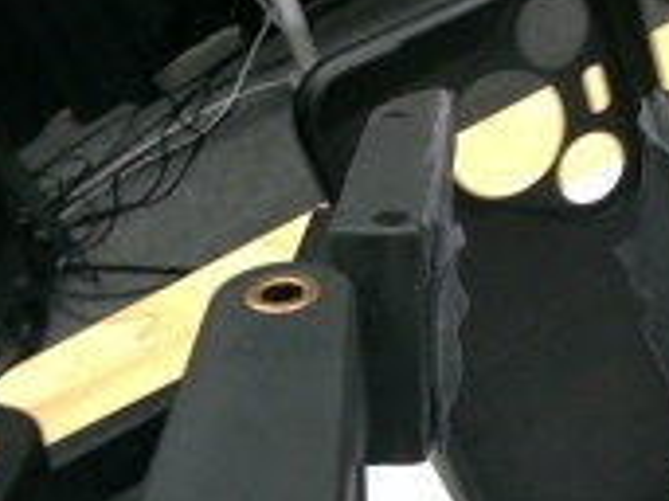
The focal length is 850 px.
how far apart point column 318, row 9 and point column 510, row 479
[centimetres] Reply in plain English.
It's about 199 cm.
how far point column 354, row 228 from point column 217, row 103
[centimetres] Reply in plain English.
Roughly 191 cm.
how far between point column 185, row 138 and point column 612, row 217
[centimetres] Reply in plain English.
approx 173 cm
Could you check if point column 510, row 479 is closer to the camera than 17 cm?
No.
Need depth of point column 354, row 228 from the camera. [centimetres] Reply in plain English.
8 cm from the camera.
